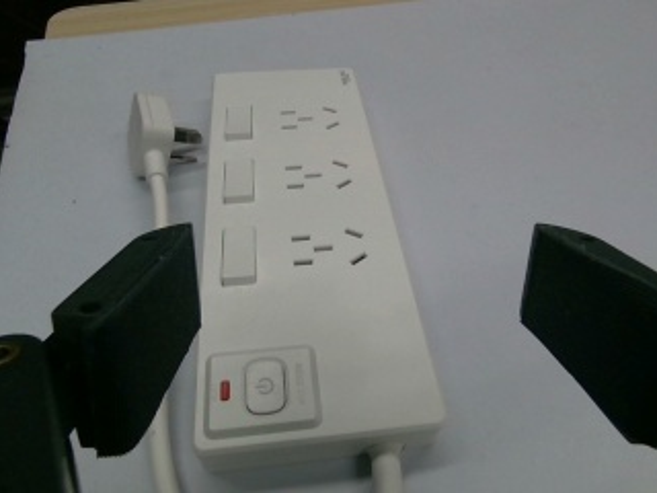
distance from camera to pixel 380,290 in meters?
0.178

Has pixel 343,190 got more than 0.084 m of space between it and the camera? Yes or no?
Yes

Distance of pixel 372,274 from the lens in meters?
0.182

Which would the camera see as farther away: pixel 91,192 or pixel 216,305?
pixel 91,192

